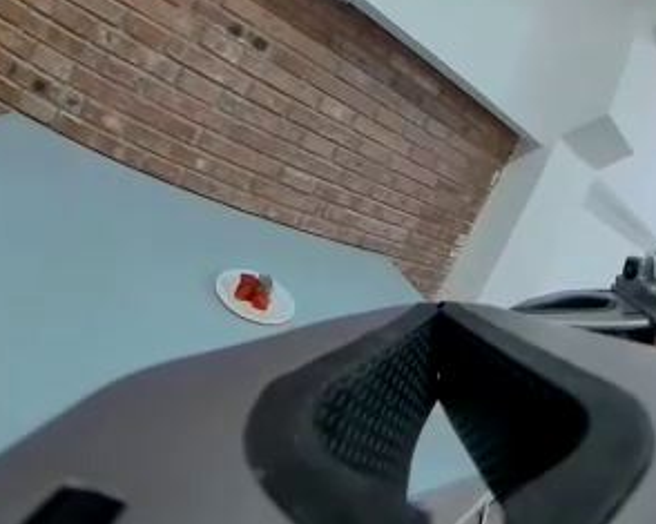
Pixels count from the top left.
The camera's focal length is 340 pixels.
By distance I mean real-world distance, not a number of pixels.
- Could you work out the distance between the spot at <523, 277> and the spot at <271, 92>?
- ~122.2cm.
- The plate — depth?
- ~68.2cm.
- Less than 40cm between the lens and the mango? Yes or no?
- Not in the image.
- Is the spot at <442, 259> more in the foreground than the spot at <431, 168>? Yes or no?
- No.
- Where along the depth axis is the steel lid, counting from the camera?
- Steel lid not visible.
